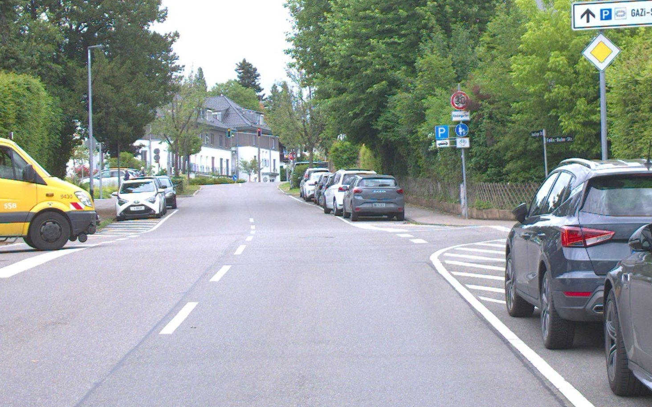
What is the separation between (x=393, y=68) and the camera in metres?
64.3

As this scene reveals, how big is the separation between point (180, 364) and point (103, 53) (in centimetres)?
4289

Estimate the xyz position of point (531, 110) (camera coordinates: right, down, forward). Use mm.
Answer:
(6417, -2887, 47566)

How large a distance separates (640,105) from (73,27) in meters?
36.2

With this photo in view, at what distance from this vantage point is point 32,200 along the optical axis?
1169 inches

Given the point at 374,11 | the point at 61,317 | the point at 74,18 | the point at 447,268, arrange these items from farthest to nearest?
the point at 374,11 > the point at 74,18 > the point at 447,268 > the point at 61,317

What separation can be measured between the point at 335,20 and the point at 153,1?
842 cm

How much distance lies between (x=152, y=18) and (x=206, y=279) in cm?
4335

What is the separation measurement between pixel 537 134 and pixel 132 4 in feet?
69.1

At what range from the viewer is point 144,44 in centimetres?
6084

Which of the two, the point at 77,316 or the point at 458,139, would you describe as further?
the point at 458,139

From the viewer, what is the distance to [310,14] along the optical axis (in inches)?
2751

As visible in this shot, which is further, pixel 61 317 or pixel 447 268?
pixel 447 268

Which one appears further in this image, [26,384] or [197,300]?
[197,300]

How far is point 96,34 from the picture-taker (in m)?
61.1

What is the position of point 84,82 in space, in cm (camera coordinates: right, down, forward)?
(-963, -481, 6088)

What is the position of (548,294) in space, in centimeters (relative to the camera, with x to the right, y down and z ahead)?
(188, 77, 1291)

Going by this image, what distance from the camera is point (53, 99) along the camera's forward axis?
50677 millimetres

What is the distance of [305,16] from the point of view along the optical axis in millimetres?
71314

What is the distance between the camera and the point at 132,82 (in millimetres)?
59873

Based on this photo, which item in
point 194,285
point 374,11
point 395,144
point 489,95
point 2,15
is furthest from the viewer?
point 395,144

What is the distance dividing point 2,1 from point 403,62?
17223 mm

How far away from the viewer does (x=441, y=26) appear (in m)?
68.1
